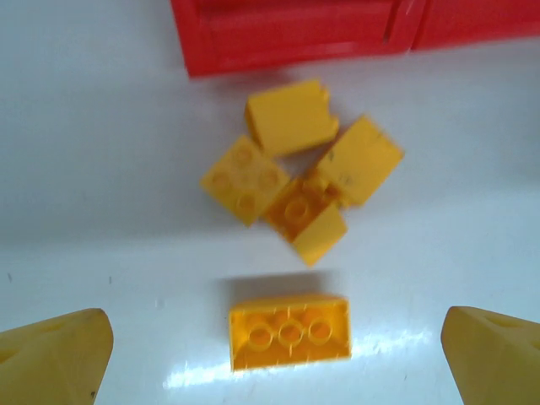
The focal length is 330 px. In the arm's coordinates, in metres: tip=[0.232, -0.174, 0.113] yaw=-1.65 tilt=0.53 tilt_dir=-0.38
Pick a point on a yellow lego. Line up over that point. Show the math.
Yellow lego: pixel (305, 328)
Going straight down, the gripper lands at: (246, 272)
Gap right in the image ≈ 0.029 m
Gap up in the image ≈ -0.028 m
Image right, in the arm's axes = (cos(yaw), sin(yaw)) = (cos(-1.65), sin(-1.65)) = (-0.079, -0.997)
Image up, in the arm's axes = (-sin(yaw), cos(yaw)) = (0.997, -0.079)
Move = gap right × image right + gap up × image up = 0.029 × (-0.079, -0.997) + (-0.028) × (0.997, -0.079) = (-0.030, -0.027) m
New position = tip + move = (0.232, -0.174) + (-0.030, -0.027) = (0.202, -0.201) m
Distance to move = √((-0.030)² + (-0.027)²) = 0.040 m
Already lined up (within 0.02 m)? 0.040 ≥ 0.02, so no
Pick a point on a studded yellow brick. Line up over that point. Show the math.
Studded yellow brick: pixel (363, 158)
Going straight down, the gripper lands at: (246, 272)
Gap right in the image ≈ 0.058 m
Gap up in the image ≈ 0.062 m
Image right, in the arm's axes = (cos(yaw), sin(yaw)) = (cos(-1.65), sin(-1.65)) = (-0.079, -0.997)
Image up, in the arm's axes = (-sin(yaw), cos(yaw)) = (0.997, -0.079)
Move = gap right × image right + gap up × image up = 0.058 × (-0.079, -0.997) + 0.062 × (0.997, -0.079) = (0.057, -0.063) m
New position = tip + move = (0.232, -0.174) + (0.057, -0.063) = (0.289, -0.237) m
Distance to move = √(0.057² + (-0.063)²) = 0.085 m
Already lined up (within 0.02 m)? 0.085 ≥ 0.02, so no
